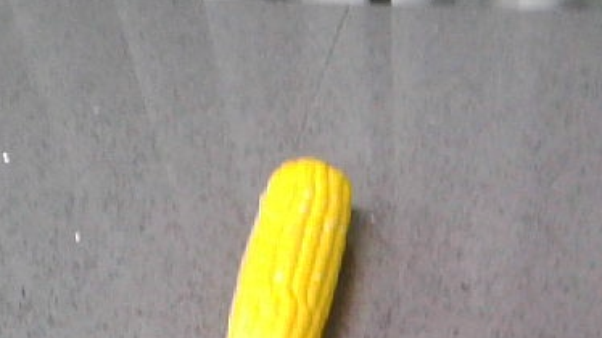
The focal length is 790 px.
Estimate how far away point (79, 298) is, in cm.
43.4
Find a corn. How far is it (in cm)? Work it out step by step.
Position in the image: (296, 237)
Endpoints: (236, 294), (325, 316)
Apparent size = sqrt((325 - 236)^2 + (316 - 294)^2) = 92 px
Actual size: about 4.4 cm
Distance = focal length * actual size / apparent size = 790 * 4.4 / 92 = 37.8 cm
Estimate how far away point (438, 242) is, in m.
0.46
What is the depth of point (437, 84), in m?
0.60
